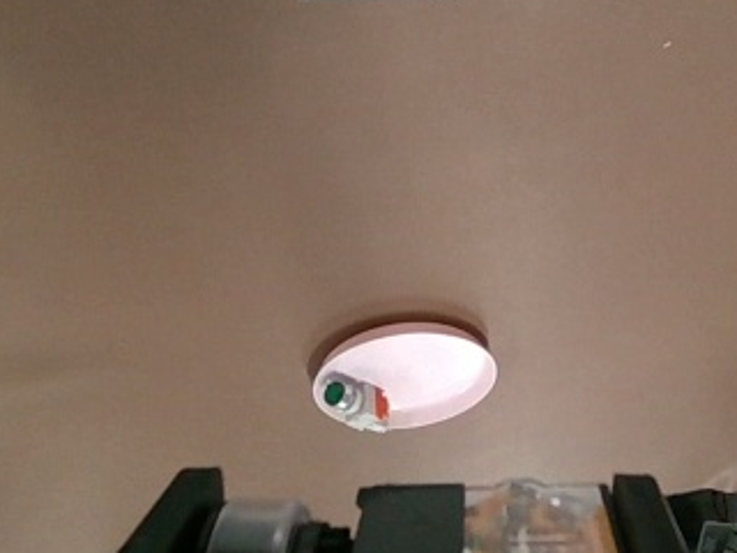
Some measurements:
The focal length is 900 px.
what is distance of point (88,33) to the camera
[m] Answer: Approximately 0.559 metres.
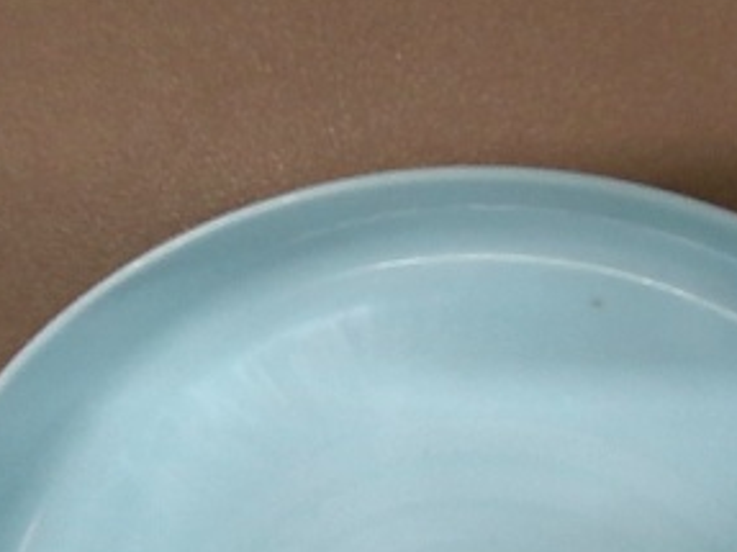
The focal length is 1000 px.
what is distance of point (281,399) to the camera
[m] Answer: Approximately 0.148 metres.
